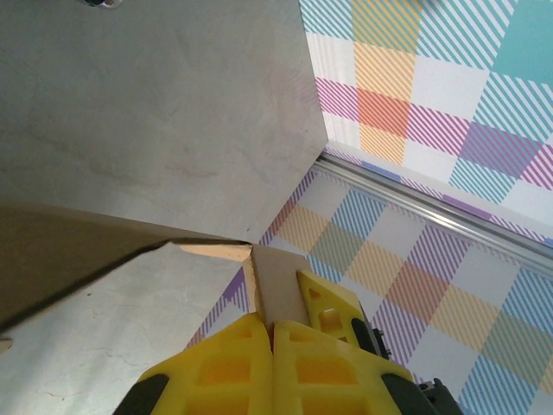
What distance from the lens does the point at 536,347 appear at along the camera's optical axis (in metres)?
0.560

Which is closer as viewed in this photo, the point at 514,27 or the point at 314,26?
the point at 514,27

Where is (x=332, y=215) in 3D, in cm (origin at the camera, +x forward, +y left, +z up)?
(75.5, -13.5, -1.6)

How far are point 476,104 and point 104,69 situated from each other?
0.435m

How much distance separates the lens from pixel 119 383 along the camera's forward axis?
0.511 m

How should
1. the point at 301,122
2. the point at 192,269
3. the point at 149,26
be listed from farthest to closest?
1. the point at 301,122
2. the point at 192,269
3. the point at 149,26

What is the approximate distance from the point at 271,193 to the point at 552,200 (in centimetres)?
44.0

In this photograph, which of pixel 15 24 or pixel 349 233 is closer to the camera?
pixel 15 24

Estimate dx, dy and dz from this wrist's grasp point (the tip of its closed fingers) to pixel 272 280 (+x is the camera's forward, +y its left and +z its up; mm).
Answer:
(35, 0, 8)

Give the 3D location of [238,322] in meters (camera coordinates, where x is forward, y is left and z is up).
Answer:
(0.086, 0.008, -0.029)

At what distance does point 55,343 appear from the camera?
0.379 m

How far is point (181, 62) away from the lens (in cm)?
35.0

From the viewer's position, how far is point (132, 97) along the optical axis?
0.324 meters

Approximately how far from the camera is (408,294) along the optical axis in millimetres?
646

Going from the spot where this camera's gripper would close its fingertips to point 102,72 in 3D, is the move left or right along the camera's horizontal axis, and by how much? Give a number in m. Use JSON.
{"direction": "left", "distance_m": 0.147}

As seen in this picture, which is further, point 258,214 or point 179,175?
point 258,214

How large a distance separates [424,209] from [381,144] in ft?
0.545

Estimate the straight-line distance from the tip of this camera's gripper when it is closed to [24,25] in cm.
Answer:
27.7

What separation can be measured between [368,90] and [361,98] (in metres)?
0.024

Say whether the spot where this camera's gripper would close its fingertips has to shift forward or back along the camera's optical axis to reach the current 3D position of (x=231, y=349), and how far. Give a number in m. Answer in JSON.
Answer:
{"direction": "back", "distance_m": 0.021}

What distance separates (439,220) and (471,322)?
7.78 inches

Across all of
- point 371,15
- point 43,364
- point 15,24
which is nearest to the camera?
point 15,24

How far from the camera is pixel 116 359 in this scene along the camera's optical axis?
1.572ft

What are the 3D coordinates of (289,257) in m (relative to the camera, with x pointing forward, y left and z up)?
(0.168, -0.009, -0.024)

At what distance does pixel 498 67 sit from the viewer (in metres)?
0.378

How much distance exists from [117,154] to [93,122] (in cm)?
4.2

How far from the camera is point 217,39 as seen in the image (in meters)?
0.375
